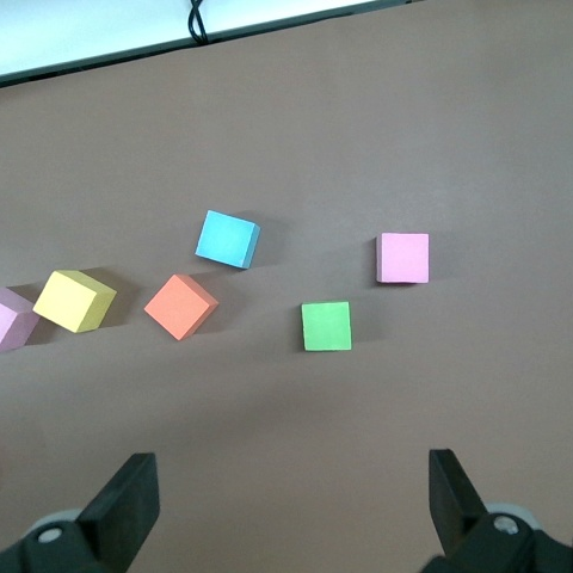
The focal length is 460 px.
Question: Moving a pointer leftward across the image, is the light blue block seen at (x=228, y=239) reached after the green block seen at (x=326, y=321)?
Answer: yes

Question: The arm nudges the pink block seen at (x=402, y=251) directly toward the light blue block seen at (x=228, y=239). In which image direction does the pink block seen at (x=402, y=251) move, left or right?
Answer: left

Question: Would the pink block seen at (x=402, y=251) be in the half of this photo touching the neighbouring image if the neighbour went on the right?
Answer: yes

